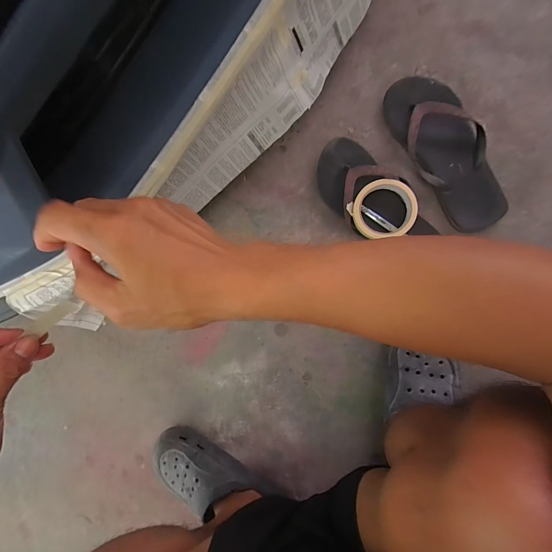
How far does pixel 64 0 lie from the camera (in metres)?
0.20

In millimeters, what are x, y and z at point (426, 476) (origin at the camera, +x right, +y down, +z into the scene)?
(94, 126, 192)

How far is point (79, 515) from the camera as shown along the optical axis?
2.212 ft

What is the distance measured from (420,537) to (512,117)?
58.5cm

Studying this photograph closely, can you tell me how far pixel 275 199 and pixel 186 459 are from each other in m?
0.51

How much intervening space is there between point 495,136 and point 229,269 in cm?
53.2

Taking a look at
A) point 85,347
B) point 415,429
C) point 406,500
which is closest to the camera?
point 406,500

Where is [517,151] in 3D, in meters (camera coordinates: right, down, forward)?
(0.385, -0.198, 0.486)

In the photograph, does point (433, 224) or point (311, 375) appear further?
point (311, 375)

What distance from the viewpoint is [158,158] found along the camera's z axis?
37.7cm

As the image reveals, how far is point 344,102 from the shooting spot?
1.744 feet

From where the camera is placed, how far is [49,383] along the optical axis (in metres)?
0.67

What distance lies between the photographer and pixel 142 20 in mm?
338

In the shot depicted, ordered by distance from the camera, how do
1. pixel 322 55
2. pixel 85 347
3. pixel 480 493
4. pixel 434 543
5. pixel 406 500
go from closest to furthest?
pixel 480 493 → pixel 434 543 → pixel 406 500 → pixel 322 55 → pixel 85 347

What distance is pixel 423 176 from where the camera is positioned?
0.50 m

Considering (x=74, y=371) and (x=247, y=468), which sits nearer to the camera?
(x=247, y=468)

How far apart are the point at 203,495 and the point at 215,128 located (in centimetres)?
59.8

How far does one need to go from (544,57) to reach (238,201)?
0.54 meters

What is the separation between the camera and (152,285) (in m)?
0.18

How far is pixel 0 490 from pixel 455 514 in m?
0.98

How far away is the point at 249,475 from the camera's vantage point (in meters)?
0.56

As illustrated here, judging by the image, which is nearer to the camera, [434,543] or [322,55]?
[434,543]

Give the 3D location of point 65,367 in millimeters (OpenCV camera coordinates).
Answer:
(-456, 198, 663)
